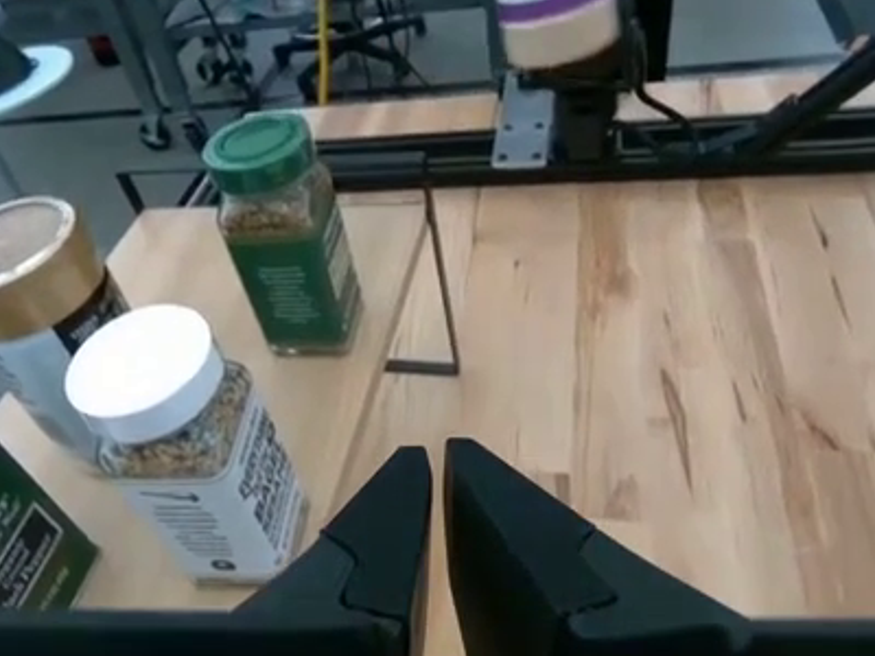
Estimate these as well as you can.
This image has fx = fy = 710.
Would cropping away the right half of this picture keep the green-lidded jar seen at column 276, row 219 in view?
yes
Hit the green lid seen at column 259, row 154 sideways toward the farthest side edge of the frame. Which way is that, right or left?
right
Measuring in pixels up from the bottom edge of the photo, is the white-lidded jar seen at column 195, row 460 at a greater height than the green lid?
no
